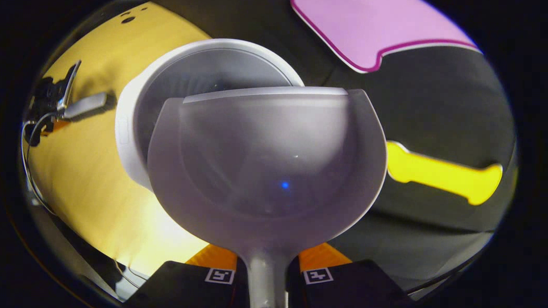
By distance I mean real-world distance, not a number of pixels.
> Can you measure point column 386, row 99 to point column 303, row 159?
About 0.185 m, straight-line.
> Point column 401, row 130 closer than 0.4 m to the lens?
yes
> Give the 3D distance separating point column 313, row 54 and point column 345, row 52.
Roughly 0.073 m.
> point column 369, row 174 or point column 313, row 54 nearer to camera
That would be point column 369, row 174.
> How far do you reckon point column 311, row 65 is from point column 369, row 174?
0.234 m or so.
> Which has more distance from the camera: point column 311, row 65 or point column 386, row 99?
Point column 311, row 65, it's more distant.
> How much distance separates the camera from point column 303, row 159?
Point column 303, row 159 sits about 0.160 m away.
